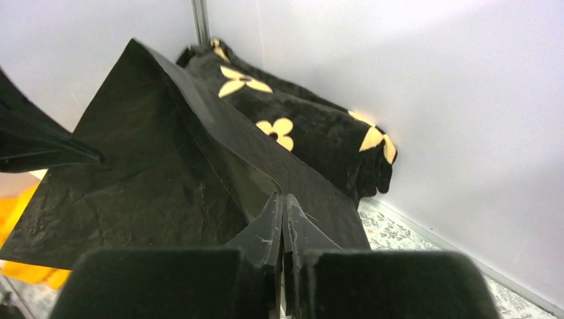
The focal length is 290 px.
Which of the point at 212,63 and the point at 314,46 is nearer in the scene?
the point at 314,46

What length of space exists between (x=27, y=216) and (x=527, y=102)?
722 millimetres

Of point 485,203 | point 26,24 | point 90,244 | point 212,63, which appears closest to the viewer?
point 90,244

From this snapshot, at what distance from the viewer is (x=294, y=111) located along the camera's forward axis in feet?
2.278

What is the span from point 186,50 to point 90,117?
0.649 meters

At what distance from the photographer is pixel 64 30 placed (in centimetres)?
59.3

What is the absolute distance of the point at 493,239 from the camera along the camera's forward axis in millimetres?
675

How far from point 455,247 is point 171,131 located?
0.767m

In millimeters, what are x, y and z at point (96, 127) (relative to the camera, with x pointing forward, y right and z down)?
(291, -192, -36)

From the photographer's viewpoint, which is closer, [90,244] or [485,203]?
[90,244]

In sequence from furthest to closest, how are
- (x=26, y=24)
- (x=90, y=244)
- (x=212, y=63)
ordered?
(x=212, y=63) → (x=26, y=24) → (x=90, y=244)

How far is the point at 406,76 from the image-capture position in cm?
58.5

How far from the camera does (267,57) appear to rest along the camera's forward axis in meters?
0.790

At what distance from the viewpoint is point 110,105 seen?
0.286 meters

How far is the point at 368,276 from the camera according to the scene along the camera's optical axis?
32 mm

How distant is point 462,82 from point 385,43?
0.162m

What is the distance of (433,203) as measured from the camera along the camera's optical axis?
724 millimetres

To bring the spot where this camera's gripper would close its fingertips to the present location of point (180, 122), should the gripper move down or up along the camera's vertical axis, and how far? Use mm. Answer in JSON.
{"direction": "up", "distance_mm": 62}

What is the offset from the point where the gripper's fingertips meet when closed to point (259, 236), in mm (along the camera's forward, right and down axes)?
(-62, -7, 4)

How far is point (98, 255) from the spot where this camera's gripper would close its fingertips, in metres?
0.117

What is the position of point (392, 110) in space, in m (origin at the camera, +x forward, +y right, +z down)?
(0.649, 0.243, -0.118)

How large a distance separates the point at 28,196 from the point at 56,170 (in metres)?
0.511

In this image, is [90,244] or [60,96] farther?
[60,96]

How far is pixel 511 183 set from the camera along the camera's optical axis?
57.5 centimetres

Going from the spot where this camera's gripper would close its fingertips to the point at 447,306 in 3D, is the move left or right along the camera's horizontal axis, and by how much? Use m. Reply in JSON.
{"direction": "right", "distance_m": 0.018}

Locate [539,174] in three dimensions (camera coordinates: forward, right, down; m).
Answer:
(0.535, 0.479, 0.022)

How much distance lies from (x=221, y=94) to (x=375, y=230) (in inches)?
21.27
